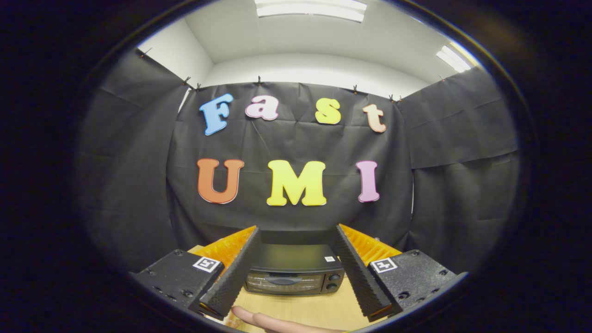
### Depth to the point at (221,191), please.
Maybe 75.8 cm.

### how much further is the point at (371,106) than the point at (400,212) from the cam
Approximately 21.2 cm.

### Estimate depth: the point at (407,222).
82.6 cm, roughly.

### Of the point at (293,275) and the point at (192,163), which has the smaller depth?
The point at (293,275) is nearer.

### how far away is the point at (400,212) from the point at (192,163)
It comes to 146.0 cm.

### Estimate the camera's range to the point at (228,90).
Around 93.2 cm.

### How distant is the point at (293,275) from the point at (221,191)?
They're about 64.8 cm apart.

